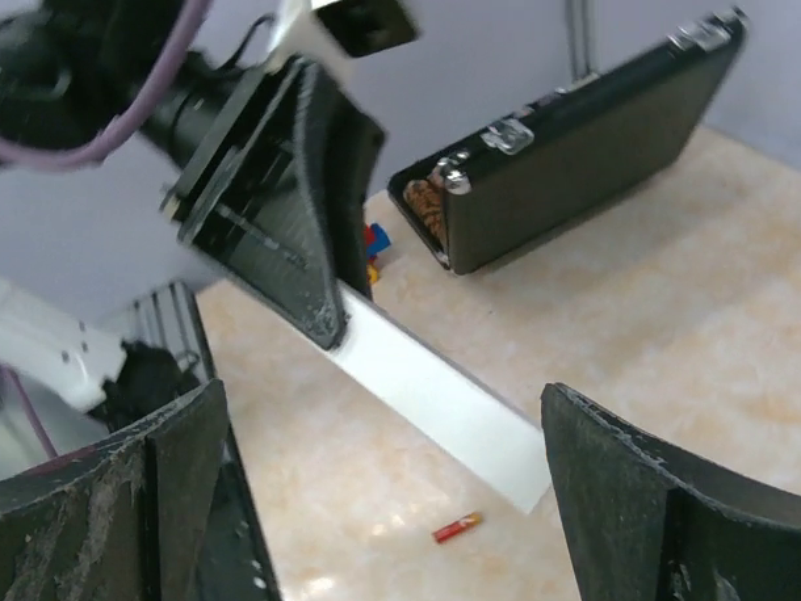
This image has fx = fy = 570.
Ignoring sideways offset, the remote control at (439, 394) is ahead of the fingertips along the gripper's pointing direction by 40 millimeters.
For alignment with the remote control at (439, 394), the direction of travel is right.
